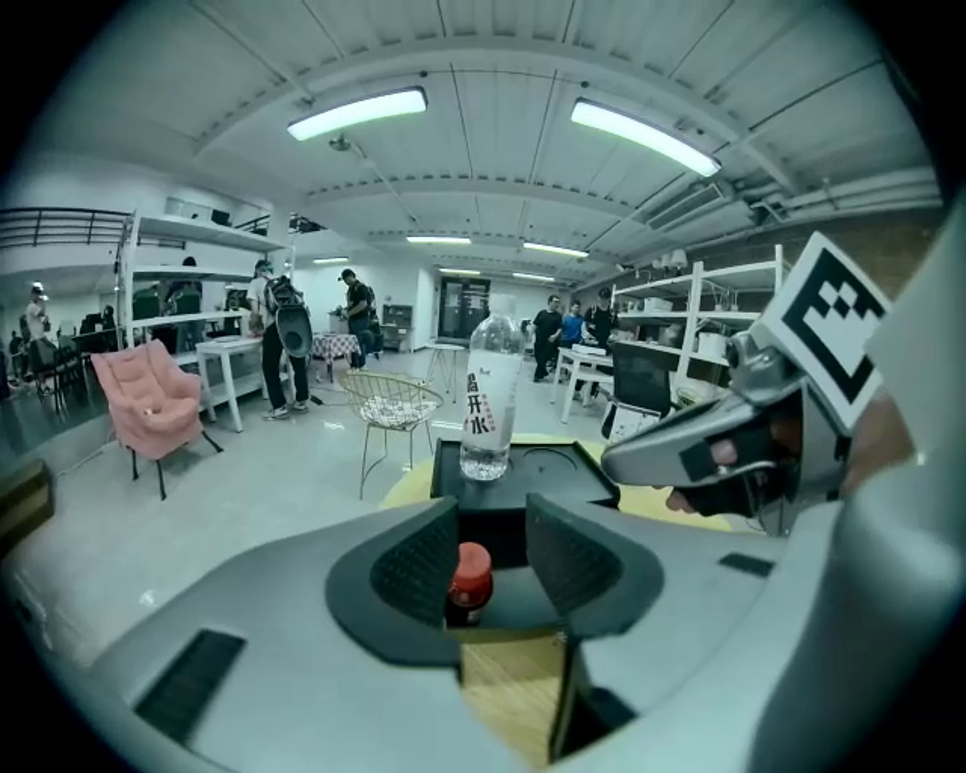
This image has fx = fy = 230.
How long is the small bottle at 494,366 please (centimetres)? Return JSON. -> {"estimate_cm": 22.0}
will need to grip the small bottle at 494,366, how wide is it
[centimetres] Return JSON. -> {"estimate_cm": 5.3}
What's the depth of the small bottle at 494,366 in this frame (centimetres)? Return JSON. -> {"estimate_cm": 23.2}
